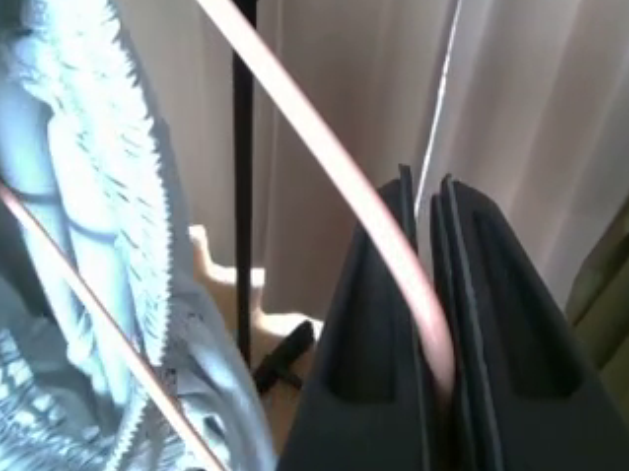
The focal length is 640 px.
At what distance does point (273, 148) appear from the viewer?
101.7cm

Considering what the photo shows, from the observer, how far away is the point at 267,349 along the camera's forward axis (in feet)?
4.369

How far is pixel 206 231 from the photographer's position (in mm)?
1308

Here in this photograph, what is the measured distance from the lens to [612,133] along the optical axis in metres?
0.671

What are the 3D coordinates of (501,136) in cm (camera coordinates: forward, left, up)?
(75.5, -22.6, 11.7)

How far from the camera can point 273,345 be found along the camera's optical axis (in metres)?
1.339

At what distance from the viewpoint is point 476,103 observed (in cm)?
74.8

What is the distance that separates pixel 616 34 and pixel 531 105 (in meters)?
0.125

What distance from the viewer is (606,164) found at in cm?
69.8

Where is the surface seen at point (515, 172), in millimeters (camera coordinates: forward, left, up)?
(774, -250, 77)

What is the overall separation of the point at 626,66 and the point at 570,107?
7.8 centimetres

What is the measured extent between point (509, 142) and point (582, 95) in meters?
0.111

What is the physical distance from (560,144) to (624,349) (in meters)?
0.238

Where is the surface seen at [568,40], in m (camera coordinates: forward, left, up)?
(0.639, -0.263, 0.201)

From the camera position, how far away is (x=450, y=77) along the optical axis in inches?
29.42

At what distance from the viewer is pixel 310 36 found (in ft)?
2.735
